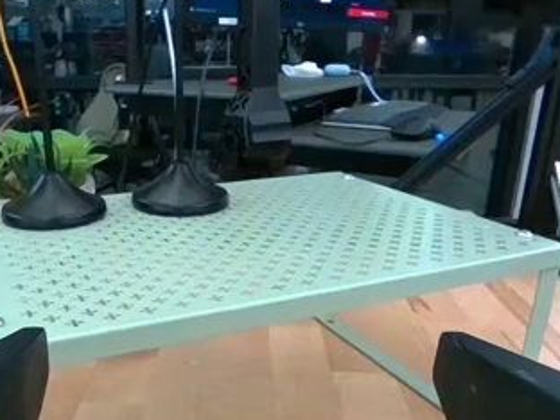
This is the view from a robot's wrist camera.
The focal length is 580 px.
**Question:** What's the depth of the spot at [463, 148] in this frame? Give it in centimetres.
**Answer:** The spot at [463, 148] sits about 74.9 centimetres away.

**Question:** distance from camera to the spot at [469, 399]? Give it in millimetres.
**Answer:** Estimated at 99 millimetres.

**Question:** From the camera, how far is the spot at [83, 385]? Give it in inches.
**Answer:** I'd say 16.4 inches.

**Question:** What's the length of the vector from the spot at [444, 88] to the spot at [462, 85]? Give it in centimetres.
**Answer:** Approximately 10.7 centimetres.

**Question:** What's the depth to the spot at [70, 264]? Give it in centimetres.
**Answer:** Approximately 29.0 centimetres.

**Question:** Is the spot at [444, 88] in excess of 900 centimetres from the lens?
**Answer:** No.

